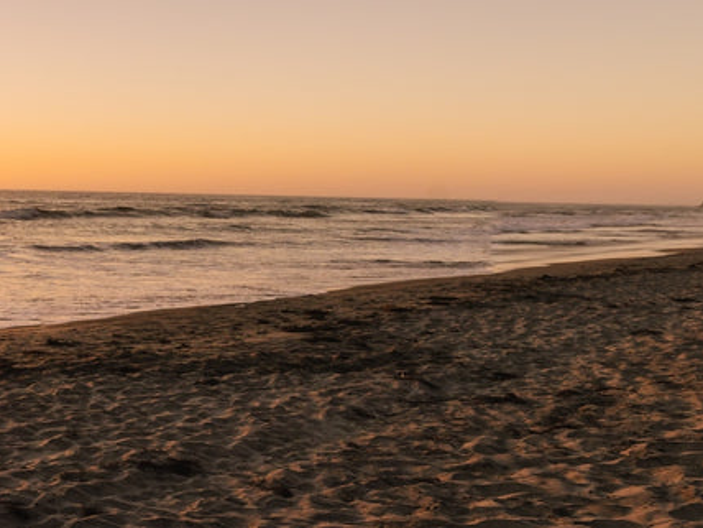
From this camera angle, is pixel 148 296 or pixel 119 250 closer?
pixel 148 296

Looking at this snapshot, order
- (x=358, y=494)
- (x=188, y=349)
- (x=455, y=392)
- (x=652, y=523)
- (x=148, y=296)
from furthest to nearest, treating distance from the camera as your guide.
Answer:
(x=148, y=296) → (x=188, y=349) → (x=455, y=392) → (x=358, y=494) → (x=652, y=523)

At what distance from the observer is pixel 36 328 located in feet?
42.0

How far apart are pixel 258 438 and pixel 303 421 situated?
21.2 inches

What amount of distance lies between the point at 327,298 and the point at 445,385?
7.94 meters

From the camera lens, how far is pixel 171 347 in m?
10.8

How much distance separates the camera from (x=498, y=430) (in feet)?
21.7

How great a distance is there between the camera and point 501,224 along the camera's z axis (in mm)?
61903

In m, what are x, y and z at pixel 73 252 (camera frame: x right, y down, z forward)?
(-7.76, -0.33, 28.52)

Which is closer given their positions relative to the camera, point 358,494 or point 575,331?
point 358,494

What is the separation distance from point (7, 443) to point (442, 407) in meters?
3.08

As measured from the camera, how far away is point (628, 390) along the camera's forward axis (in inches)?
302

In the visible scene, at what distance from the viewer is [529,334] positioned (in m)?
11.0

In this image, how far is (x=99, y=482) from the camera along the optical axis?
18.5 feet

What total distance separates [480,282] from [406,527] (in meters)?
14.3

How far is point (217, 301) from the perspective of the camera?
52.5 ft

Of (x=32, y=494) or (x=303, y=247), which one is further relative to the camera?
(x=303, y=247)

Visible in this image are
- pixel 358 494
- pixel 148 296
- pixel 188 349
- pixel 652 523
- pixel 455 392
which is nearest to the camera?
pixel 652 523

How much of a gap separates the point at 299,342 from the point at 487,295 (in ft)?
18.7

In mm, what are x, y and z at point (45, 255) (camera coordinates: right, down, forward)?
(-8070, -227, 27016)

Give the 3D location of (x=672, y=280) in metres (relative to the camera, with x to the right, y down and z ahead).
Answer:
(6.26, 0.31, 17.63)

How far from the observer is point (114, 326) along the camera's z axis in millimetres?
12828

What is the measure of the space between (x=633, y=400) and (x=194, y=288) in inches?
483
